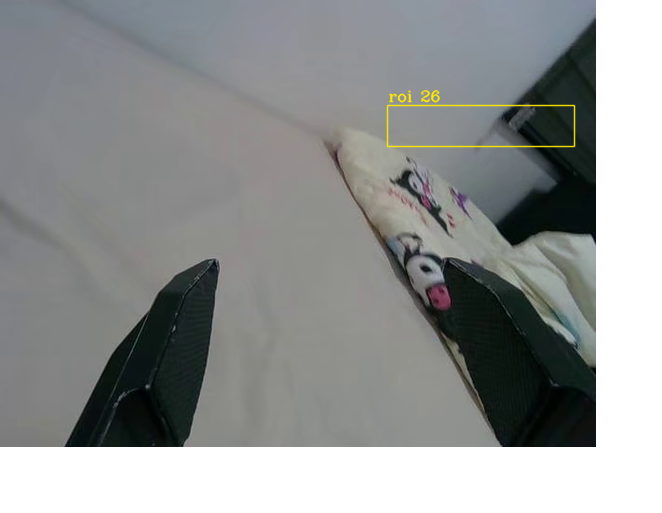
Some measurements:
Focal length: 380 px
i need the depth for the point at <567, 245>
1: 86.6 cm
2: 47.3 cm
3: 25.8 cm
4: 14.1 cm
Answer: 1
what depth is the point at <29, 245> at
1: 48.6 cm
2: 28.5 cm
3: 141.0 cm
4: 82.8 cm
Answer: 2
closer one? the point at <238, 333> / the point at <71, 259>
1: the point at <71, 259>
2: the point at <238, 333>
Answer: 1
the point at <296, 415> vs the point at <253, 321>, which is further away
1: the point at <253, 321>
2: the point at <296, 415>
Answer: 1
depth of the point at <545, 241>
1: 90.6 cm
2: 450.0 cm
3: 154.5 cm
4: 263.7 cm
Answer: 1
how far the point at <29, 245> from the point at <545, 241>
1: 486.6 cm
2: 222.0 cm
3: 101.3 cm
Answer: 3
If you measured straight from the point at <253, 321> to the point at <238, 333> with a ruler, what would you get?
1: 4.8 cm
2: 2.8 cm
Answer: 2
